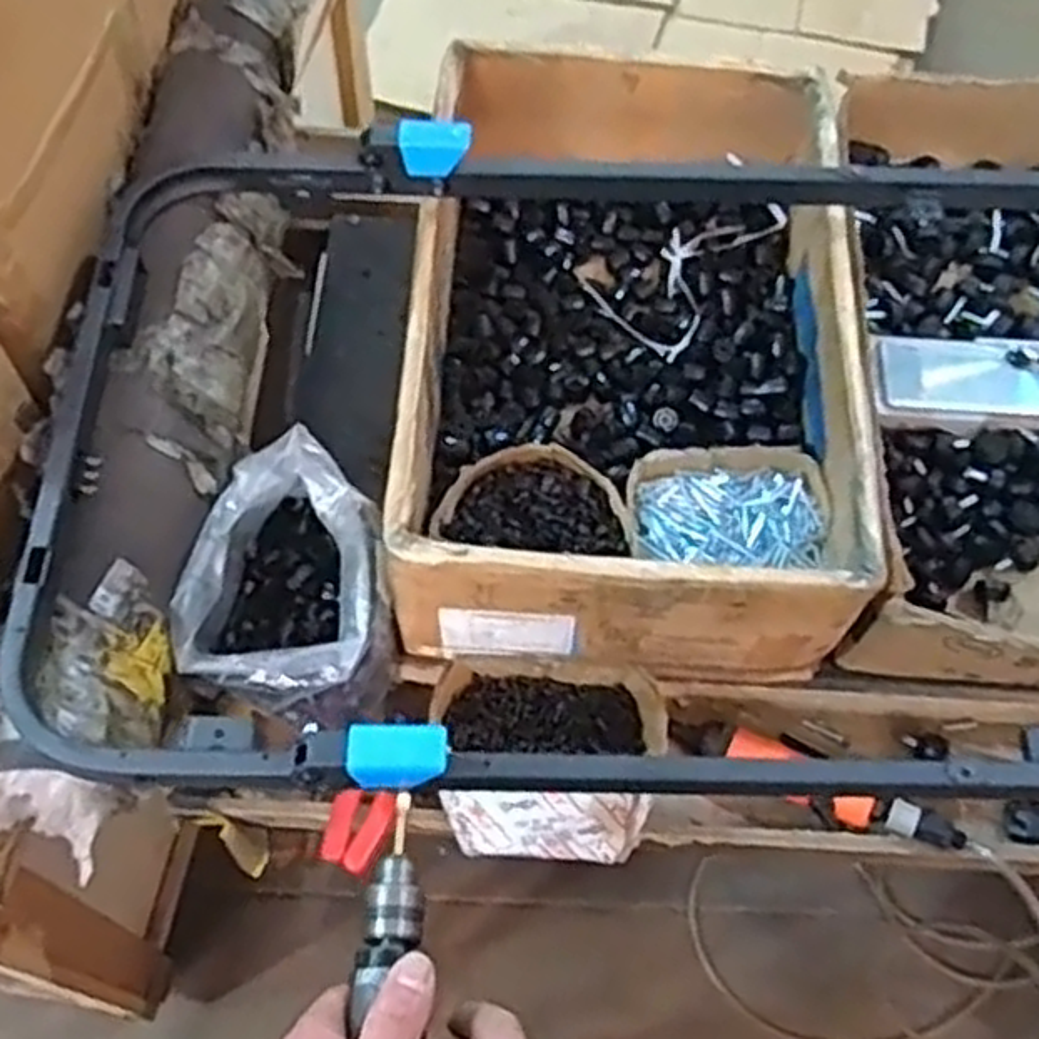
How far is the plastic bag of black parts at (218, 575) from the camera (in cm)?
84.1
